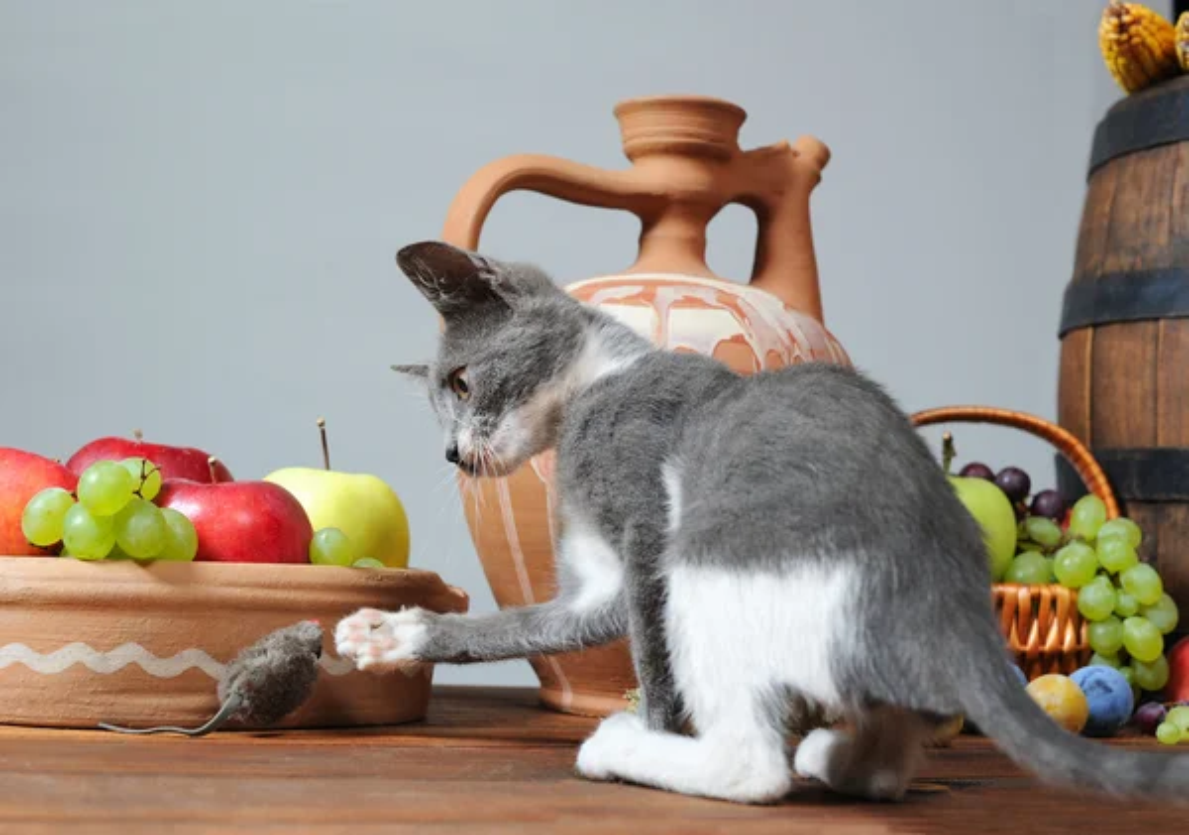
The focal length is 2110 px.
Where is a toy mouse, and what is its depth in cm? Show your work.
Position in the image: (260, 681)
Endpoints: (104, 728), (322, 645)
Span in pixels = √((322 - 104)² + (728 - 645)²) = 233 px
True span ≈ 10.8 cm
Distance from the camera = focal length · true span / span in pixels = 2110 · 10.8 / 233 = 97.8 cm
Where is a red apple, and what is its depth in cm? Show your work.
Position in the image: (157, 455)
Endpoints: (70, 457), (230, 473)
Span in pixels = √((230 - 70)² + (473 - 457)²) = 161 px
True span ≈ 8.4 cm
Distance from the camera = focal length · true span / span in pixels = 2110 · 8.4 / 161 = 110.1 cm
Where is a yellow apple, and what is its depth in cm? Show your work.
Position in the image: (351, 508)
Endpoints: (282, 469), (407, 544)
Span in pixels = √((407 - 282)² + (544 - 469)²) = 146 px
True span ≈ 7.7 cm
Distance from the camera = focal length · true span / span in pixels = 2110 · 7.7 / 146 = 111.3 cm
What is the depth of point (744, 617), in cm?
83.9
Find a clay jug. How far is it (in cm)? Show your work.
Position in the image: (652, 306)
Endpoints: (540, 693), (730, 104)
Span in pixels = √((730 - 540)² + (693 - 104)²) = 619 px
True span ≈ 33.4 cm
Distance from the camera = focal length · true span / span in pixels = 2110 · 33.4 / 619 = 113.9 cm
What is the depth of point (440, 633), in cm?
96.9
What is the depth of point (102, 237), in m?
1.483
